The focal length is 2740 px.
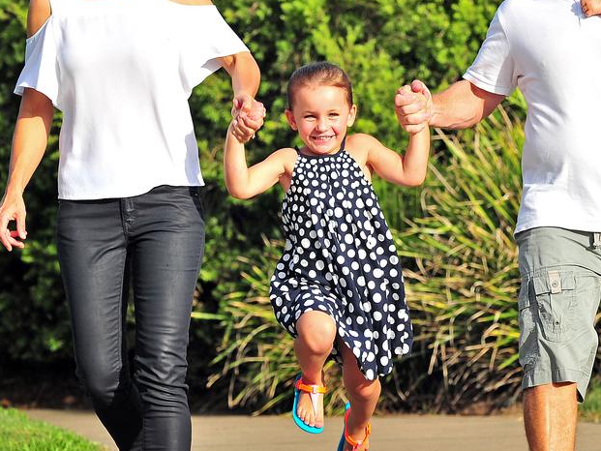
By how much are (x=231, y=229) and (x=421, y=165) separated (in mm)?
12232

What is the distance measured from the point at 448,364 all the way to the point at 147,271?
11299 millimetres

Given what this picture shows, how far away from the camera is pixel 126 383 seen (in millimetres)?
9005

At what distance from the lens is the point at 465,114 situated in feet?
31.9

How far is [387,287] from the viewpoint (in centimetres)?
1015

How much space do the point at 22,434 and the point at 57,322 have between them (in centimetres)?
758

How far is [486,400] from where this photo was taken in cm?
2088

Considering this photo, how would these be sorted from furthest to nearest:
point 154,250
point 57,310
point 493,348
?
point 57,310 → point 493,348 → point 154,250

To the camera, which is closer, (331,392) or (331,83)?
(331,83)

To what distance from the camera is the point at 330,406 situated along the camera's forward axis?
798 inches

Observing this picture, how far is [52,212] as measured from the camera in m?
22.9

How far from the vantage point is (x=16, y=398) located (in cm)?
2597

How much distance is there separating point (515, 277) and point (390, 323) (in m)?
10.0

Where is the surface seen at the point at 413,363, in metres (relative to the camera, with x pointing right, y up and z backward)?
(0.88, -1.07, -21.17)

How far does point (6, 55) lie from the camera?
23.5 meters

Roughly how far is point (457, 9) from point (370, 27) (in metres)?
0.74

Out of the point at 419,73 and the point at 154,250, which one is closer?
the point at 154,250

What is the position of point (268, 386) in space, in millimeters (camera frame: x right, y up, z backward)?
(-251, -1267, -21545)

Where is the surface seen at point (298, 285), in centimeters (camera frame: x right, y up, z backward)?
(-1, -22, -1003)

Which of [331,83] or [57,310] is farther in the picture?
[57,310]

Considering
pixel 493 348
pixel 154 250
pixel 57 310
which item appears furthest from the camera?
pixel 57 310

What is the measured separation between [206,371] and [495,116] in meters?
3.69

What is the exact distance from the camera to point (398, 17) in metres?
22.4
